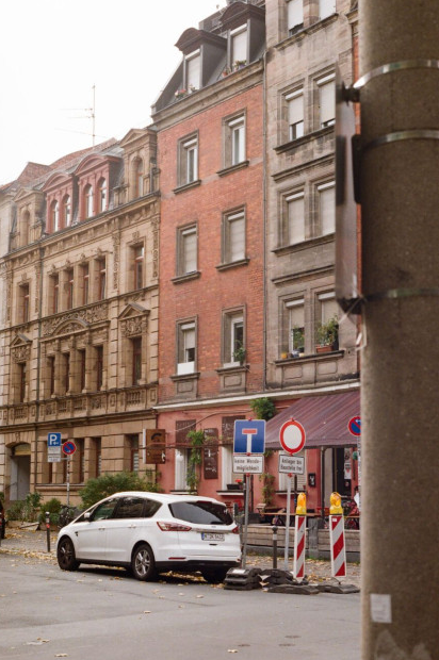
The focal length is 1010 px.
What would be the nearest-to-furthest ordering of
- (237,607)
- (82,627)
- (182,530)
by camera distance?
(82,627), (237,607), (182,530)

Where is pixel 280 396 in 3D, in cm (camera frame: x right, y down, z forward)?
(185, 201, 3056)

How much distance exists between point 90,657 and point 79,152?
151 feet

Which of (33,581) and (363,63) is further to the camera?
(33,581)

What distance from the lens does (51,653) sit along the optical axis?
32.6 feet

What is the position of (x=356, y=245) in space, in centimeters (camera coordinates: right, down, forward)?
(41, -26, 306)

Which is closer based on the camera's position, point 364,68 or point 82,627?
point 364,68

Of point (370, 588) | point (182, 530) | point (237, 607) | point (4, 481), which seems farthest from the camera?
point (4, 481)

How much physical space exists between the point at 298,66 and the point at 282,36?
5.52ft

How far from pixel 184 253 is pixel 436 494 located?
34.0 m

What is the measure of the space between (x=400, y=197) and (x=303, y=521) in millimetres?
14713

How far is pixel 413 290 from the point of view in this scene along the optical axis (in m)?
2.87

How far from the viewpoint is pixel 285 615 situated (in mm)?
12913

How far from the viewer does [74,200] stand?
1761 inches

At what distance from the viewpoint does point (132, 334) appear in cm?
3863

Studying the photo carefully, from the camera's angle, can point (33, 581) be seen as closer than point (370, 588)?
No

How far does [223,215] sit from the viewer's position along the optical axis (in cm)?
3441

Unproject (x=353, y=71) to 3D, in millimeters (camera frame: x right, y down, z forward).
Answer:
(3823, -7387, 28900)

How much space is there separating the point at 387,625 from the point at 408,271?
3.23ft

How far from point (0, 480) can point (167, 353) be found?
1447 cm

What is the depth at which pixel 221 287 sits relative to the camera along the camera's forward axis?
3419cm

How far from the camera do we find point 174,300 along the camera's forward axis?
120ft

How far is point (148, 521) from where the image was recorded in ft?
59.9
